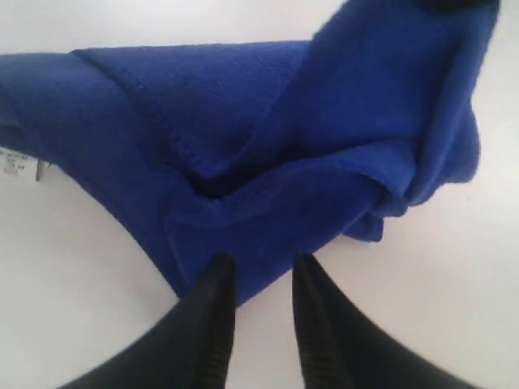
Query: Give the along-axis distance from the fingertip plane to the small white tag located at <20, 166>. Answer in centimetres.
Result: Roughly 8.6cm.
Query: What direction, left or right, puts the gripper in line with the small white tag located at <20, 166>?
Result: I'd say left.
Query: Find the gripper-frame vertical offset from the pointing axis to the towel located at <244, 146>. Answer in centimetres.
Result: Go 2.1cm up.
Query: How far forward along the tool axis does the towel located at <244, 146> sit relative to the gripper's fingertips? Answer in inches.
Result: 2.9in more.
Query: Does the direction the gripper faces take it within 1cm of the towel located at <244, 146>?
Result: no
